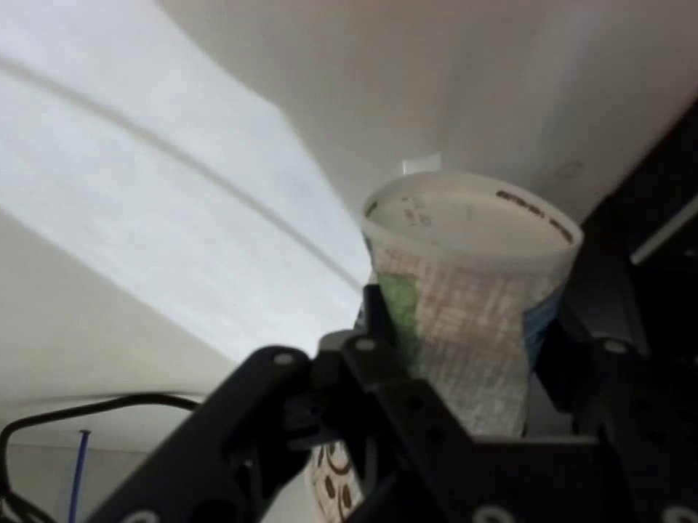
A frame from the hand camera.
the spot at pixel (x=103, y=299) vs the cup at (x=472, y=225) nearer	the cup at (x=472, y=225)
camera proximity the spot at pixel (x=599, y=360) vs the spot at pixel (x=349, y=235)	the spot at pixel (x=599, y=360)
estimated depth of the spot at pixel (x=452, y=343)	0.144 m
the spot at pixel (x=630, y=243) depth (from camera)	0.221 m
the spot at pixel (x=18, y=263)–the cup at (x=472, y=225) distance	0.270 m
